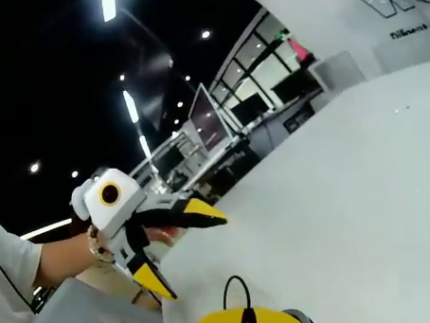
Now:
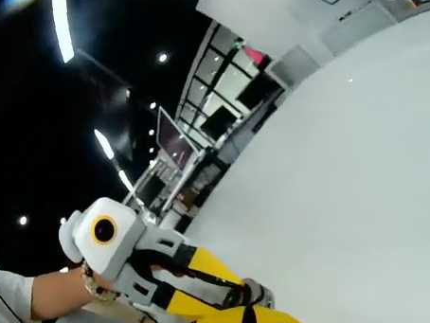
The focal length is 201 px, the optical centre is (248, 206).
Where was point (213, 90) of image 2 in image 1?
[249, 75]
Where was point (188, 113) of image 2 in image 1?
[220, 92]
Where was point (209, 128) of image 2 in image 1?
[240, 112]
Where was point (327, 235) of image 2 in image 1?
[379, 281]
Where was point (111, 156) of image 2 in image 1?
[135, 120]
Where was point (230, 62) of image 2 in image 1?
[272, 52]
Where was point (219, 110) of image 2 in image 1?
[253, 96]
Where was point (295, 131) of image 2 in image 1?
[343, 145]
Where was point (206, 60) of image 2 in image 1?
[248, 44]
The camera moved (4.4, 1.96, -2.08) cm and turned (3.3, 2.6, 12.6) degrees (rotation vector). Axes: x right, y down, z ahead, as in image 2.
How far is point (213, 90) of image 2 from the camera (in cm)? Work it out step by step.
Match in image 1: (249, 75)
Lens distortion: too large to triangulate
Depth by eye ≈ 353.5 cm
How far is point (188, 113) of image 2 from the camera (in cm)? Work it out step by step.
Match in image 1: (220, 92)
Lens distortion: too large to triangulate
Depth by eye ≈ 428.6 cm
